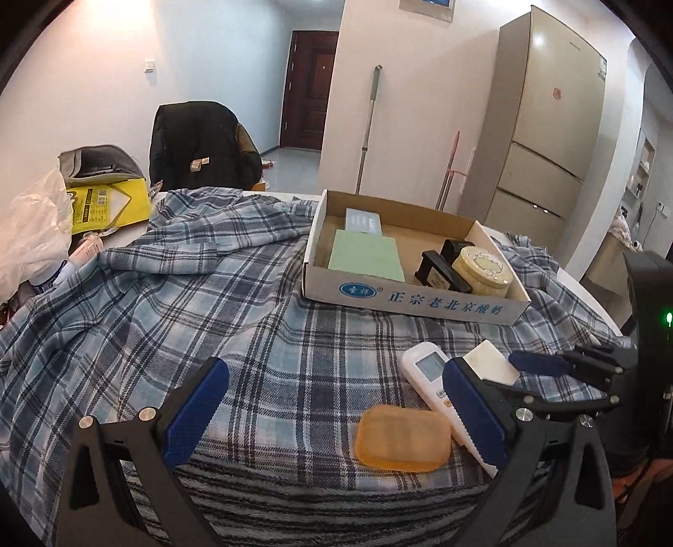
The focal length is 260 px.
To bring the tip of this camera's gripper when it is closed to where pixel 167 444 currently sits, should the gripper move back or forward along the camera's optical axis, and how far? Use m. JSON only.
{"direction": "back", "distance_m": 0.078}

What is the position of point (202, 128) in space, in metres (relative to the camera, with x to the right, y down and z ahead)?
(-0.684, -0.793, 1.016)

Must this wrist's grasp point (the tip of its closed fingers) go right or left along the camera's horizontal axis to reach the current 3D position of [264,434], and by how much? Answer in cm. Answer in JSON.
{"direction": "left", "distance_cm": 4.4}

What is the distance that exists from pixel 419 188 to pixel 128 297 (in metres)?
1.649

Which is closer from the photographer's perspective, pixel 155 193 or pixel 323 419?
pixel 323 419

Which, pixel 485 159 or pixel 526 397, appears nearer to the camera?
pixel 526 397

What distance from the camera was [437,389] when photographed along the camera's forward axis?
166 millimetres

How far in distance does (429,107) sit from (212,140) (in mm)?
1235

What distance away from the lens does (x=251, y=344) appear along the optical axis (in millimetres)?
176

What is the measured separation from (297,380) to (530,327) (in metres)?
0.267

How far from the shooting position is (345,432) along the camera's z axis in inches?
5.95

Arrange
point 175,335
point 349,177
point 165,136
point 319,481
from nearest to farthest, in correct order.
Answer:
point 319,481
point 175,335
point 165,136
point 349,177

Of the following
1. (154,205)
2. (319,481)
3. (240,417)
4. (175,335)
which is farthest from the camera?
(154,205)

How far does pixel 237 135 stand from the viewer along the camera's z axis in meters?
1.137

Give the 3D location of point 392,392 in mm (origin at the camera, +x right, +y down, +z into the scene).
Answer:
(42, 81, 179)

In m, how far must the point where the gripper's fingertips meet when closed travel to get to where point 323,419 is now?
0.063

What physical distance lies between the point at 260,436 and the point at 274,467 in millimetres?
22

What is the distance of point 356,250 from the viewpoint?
0.859 ft

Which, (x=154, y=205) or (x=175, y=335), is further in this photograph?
(x=154, y=205)

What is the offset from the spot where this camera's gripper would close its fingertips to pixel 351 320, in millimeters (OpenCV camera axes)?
(13, -2, 97)

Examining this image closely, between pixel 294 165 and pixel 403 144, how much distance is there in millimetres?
2171

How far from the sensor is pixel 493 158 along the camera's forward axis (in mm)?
1054

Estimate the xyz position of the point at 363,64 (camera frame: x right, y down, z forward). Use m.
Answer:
(0.160, -1.283, 1.102)

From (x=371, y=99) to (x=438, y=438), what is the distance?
1.607 m

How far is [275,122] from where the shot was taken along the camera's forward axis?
11.229ft

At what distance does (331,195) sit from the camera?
35.2 centimetres

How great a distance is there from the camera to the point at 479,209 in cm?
121.1
